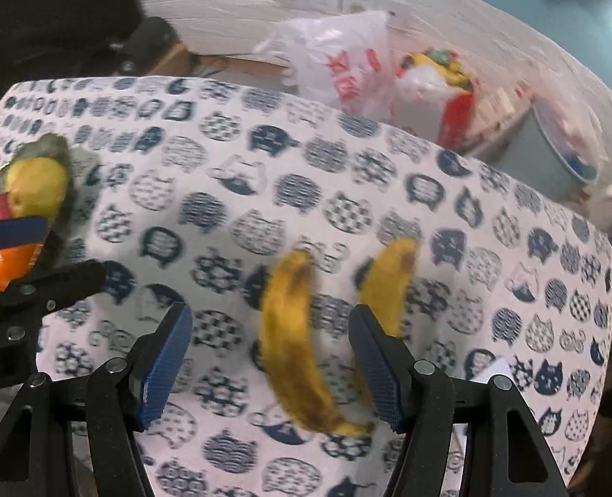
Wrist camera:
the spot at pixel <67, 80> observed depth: 29.4 cm
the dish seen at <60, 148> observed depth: 21.5 cm
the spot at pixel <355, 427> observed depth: 18.8 cm
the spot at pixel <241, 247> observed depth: 23.4 cm
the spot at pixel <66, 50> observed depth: 45.6 cm
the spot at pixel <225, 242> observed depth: 23.3 cm
